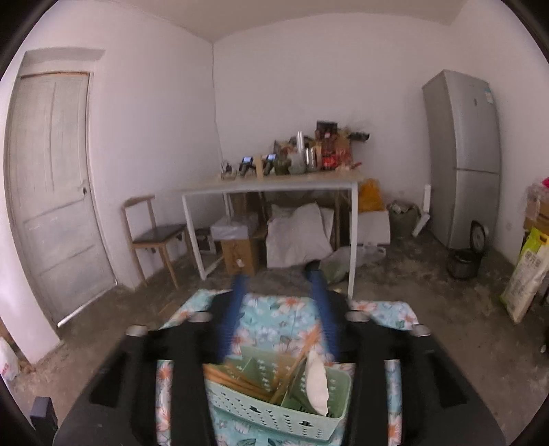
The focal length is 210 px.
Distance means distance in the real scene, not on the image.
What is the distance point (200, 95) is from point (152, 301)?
7.400 ft

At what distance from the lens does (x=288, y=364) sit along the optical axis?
0.608 ft

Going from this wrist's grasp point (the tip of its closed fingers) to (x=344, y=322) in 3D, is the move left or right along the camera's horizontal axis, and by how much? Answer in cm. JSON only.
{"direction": "right", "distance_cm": 2.3}

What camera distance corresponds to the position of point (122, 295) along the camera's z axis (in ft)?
4.188

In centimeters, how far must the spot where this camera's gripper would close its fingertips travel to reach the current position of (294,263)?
152.5

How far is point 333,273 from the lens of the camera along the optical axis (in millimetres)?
1309

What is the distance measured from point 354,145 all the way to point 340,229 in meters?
0.893

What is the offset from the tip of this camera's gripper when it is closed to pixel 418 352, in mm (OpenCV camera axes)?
(45, 6, -80)

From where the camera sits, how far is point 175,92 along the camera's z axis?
66.86 inches

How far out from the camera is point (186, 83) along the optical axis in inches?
71.60

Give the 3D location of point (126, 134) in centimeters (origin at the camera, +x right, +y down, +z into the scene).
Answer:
(-129.7, -77.0, 129.9)

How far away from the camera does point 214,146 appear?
94.76 inches

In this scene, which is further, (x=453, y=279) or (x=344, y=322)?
(x=453, y=279)

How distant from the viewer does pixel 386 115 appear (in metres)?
1.739

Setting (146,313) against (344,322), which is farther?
(146,313)

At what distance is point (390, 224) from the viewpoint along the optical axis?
5.761 ft

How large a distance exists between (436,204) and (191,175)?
2535 mm

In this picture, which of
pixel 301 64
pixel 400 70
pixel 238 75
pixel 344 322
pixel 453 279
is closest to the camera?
pixel 344 322

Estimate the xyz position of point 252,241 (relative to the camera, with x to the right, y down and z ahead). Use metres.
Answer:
(-0.199, 0.109, 1.493)

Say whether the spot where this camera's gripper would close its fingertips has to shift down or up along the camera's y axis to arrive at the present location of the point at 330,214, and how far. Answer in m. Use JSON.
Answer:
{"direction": "up", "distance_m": 0.124}

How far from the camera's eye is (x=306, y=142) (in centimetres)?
208.8

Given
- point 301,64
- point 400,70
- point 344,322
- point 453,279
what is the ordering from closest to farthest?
point 344,322 < point 453,279 < point 400,70 < point 301,64

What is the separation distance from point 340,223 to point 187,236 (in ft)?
4.237

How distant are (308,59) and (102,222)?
2541mm

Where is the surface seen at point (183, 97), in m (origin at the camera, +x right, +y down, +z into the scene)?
(-1.058, -1.408, 1.822)

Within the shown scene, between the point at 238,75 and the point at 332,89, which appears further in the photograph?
the point at 238,75

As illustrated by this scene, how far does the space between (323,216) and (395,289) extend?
77.0cm
